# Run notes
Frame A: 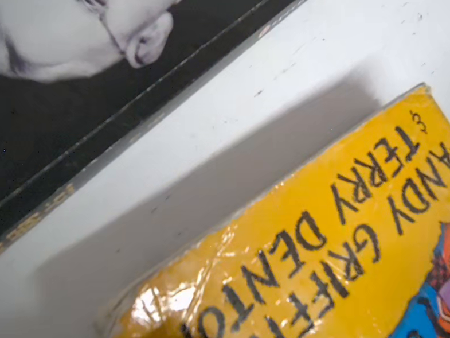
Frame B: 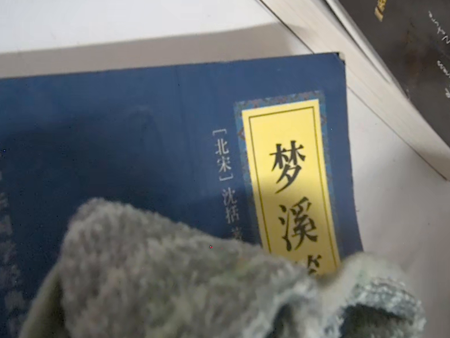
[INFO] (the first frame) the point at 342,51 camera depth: 0.15 m
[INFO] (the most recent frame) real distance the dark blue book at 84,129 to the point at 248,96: 0.05 m
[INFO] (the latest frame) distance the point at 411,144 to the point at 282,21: 0.09 m
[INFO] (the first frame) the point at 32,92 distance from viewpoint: 0.10 m
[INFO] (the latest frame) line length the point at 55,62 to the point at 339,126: 0.09 m
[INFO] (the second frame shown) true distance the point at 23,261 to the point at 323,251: 0.09 m
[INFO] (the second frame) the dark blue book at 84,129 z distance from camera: 0.10 m
